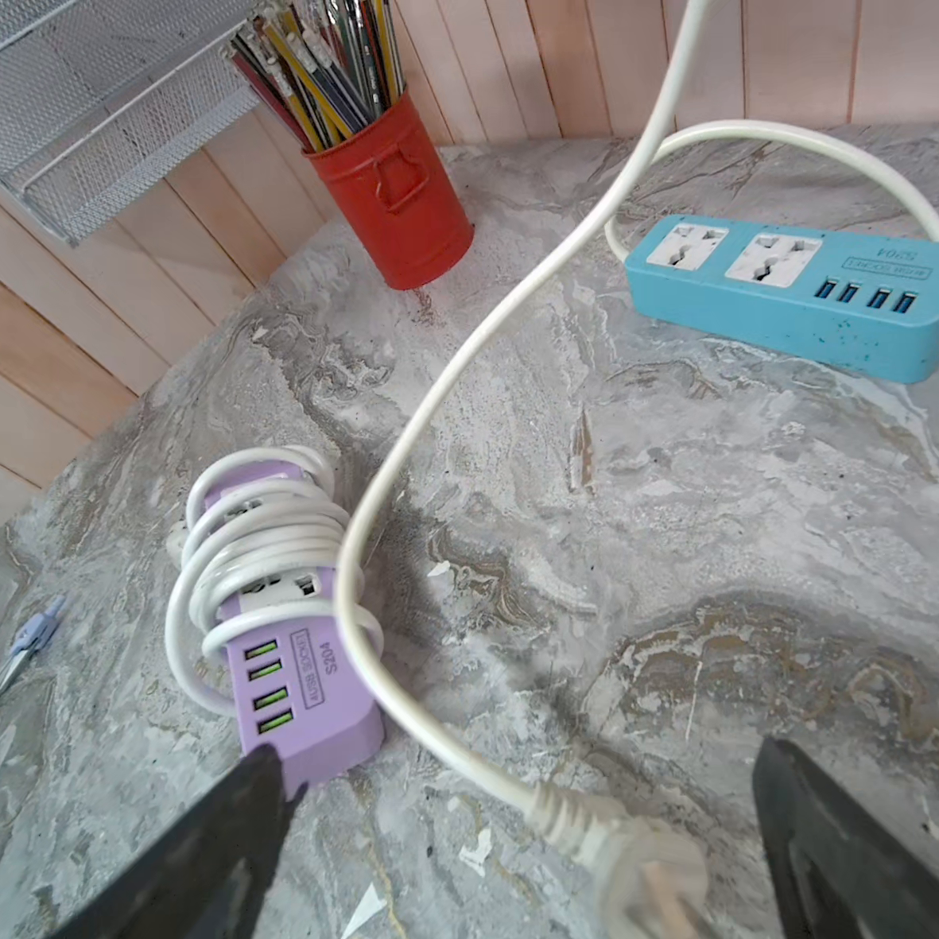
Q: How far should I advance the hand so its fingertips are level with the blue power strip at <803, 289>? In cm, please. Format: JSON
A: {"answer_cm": 19.7}
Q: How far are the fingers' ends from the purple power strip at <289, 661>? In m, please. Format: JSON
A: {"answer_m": 0.160}
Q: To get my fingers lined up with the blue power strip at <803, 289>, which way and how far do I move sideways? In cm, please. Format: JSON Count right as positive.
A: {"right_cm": 12.7}
